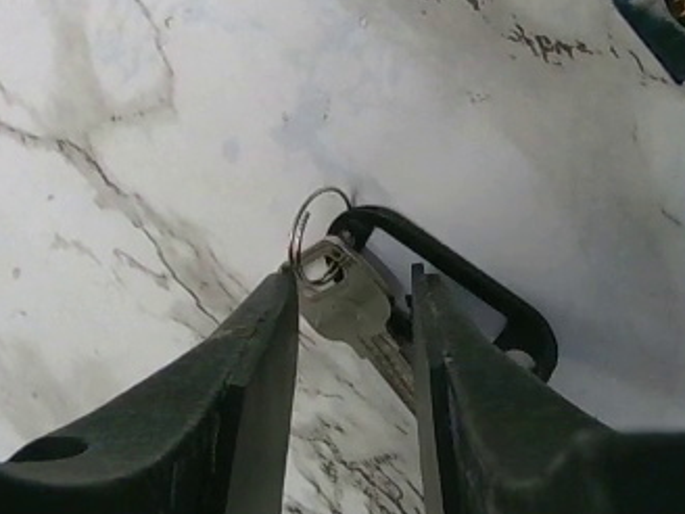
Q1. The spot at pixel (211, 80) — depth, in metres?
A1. 0.155 m.

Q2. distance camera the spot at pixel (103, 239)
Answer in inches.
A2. 7.5 in.

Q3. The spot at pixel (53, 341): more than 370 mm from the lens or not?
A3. No.

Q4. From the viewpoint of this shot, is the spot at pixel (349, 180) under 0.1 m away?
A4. No.

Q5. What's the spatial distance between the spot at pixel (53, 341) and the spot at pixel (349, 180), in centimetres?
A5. 10.6 cm.

